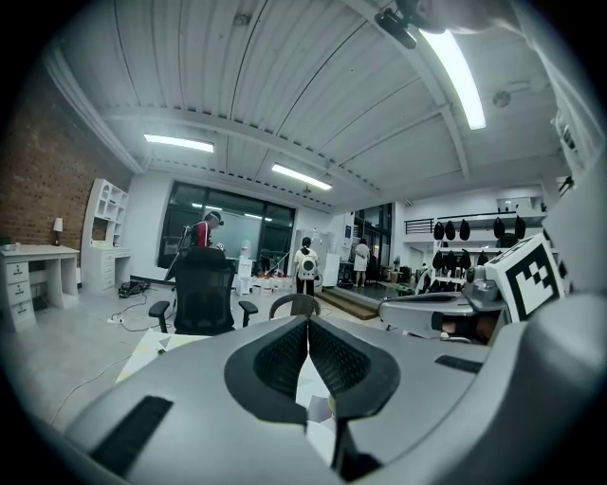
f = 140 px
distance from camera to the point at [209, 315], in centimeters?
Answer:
95.8
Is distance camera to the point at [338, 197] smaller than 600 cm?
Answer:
yes
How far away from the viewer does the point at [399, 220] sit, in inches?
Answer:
180.1
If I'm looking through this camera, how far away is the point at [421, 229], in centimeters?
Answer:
404.2
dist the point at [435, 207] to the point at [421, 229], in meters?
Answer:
0.858
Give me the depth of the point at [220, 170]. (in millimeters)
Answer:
2968
